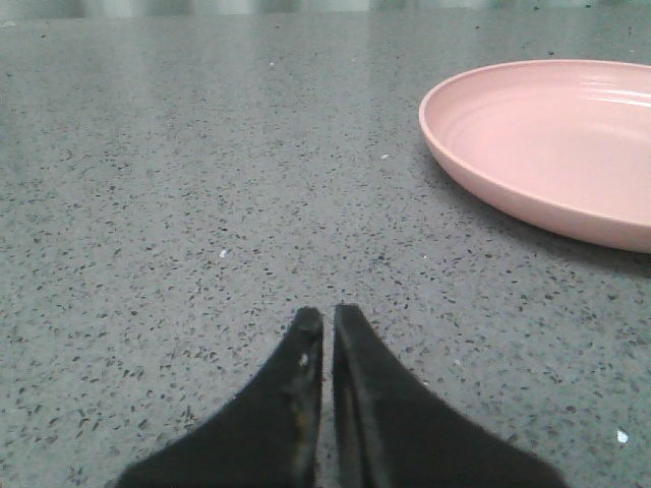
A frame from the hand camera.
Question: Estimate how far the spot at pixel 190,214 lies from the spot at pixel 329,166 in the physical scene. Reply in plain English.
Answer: Going straight from the spot at pixel 329,166 to the spot at pixel 190,214 covers 85 millimetres.

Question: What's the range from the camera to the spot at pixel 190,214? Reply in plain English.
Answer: The camera sees the spot at pixel 190,214 at a depth of 246 millimetres.

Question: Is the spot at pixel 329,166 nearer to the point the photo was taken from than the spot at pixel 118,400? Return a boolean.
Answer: False

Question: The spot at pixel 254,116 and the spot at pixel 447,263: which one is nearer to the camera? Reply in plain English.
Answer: Of the two, the spot at pixel 254,116 and the spot at pixel 447,263, the one nearest the camera is the spot at pixel 447,263.

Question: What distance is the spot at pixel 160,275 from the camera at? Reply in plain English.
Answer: The spot at pixel 160,275 lies at roughly 208 millimetres from the camera.

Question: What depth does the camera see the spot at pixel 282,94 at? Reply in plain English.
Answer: The estimated depth of the spot at pixel 282,94 from the camera is 390 millimetres.

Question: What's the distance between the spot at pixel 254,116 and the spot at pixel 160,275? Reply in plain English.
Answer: The segment joining the spot at pixel 254,116 and the spot at pixel 160,275 has a length of 175 millimetres.

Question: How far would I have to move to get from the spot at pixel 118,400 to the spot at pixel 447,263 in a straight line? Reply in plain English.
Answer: The distance of the spot at pixel 118,400 from the spot at pixel 447,263 is about 134 millimetres.

